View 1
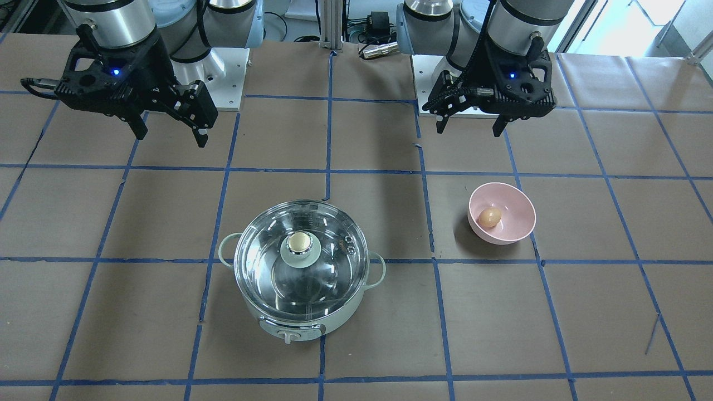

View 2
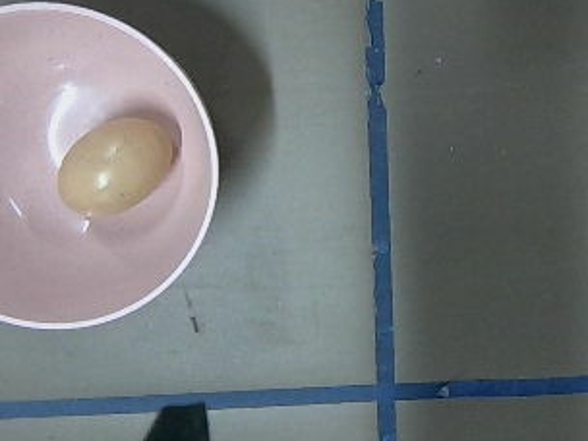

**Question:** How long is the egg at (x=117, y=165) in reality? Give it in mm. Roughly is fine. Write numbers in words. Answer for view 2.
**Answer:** sixty-three millimetres

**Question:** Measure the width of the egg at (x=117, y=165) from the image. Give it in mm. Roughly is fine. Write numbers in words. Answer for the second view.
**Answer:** forty-two millimetres

